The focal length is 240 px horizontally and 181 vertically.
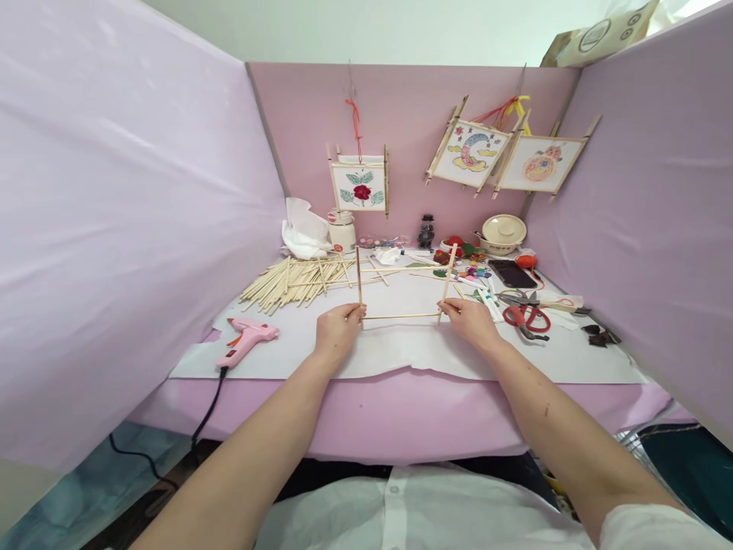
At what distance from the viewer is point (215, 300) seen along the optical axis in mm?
549

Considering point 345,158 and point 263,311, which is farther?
point 345,158

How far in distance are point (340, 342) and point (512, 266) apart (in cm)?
73.2

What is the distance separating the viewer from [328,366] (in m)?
0.36

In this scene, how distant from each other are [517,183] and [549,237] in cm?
21.7

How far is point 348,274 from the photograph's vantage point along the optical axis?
0.69 m

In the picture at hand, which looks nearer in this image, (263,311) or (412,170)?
(263,311)

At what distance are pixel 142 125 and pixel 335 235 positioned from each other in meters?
0.50

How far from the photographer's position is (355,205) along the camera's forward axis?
2.190 ft

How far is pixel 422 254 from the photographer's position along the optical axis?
79.3cm

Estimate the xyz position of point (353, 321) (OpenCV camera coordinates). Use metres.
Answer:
(-0.020, 0.104, 0.419)

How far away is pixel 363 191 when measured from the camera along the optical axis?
2.088 feet

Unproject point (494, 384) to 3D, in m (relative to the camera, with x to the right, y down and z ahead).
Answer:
(0.200, 0.228, 0.362)

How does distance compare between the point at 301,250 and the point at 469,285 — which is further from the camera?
the point at 301,250

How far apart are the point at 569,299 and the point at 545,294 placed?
5.2 centimetres

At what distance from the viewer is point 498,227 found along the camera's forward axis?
73.5 centimetres

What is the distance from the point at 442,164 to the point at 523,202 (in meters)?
0.37

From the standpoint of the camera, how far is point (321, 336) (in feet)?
1.29

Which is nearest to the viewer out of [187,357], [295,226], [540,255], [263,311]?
[187,357]

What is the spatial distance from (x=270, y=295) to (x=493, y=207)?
2.458ft

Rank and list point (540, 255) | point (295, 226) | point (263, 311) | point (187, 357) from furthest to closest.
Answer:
point (295, 226), point (540, 255), point (263, 311), point (187, 357)

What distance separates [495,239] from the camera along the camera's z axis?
0.74 m

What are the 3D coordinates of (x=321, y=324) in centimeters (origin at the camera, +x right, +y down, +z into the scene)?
(-6.9, 10.5, 40.1)
